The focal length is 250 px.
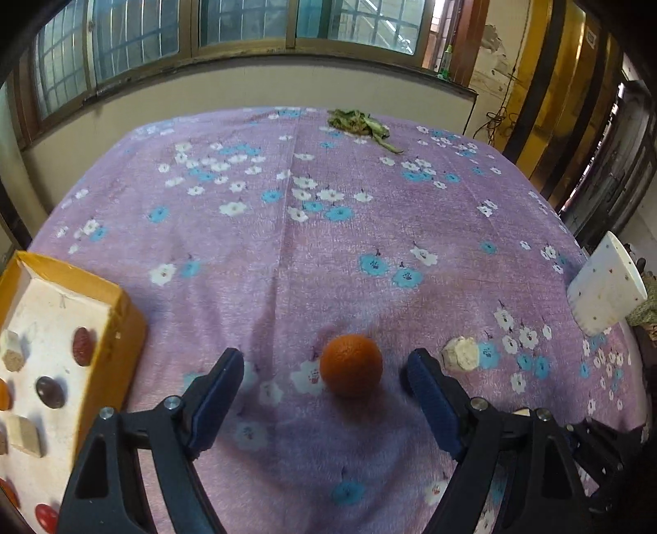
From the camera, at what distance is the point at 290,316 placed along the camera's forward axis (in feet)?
0.533

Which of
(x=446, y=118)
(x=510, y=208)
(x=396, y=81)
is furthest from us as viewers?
(x=446, y=118)

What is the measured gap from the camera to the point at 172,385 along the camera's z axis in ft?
0.414

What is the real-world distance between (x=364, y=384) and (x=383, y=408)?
0.029 metres

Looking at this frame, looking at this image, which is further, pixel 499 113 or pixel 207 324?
pixel 499 113

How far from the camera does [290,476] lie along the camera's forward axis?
10.5 centimetres

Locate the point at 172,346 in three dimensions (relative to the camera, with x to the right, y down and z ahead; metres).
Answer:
(-0.100, 0.042, 0.141)

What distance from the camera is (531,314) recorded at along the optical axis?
18.5cm

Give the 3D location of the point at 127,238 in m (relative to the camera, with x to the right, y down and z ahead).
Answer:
(-0.195, -0.045, 0.193)

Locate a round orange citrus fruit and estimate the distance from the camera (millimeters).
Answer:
(351,364), 120 millimeters

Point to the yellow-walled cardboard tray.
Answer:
[123, 325]

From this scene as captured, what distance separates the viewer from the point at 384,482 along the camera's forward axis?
0.106 meters

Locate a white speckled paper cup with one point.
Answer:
(604, 294)

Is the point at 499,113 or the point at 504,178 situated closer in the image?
the point at 504,178

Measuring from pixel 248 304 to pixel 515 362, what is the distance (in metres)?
0.213

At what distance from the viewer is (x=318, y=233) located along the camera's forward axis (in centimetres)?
21.1

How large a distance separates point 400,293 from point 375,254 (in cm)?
4.2

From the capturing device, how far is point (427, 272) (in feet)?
0.639

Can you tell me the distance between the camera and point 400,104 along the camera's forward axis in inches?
35.81

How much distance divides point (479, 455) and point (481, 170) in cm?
46.8
